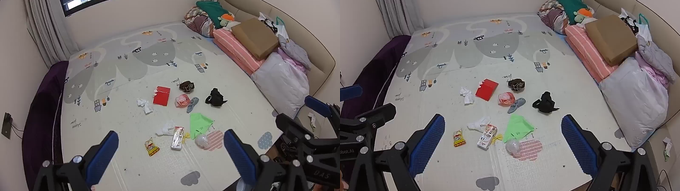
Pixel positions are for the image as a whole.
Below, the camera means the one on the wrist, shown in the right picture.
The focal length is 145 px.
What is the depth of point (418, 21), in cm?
144.7
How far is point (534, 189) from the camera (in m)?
0.489
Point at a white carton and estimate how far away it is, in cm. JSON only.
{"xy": [487, 136], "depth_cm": 64.8}
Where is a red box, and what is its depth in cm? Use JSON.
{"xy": [487, 89], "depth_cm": 83.9}
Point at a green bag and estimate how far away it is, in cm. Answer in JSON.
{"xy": [518, 128], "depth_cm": 71.0}
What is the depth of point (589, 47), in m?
0.935
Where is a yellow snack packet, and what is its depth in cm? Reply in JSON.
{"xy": [459, 138], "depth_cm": 65.8}
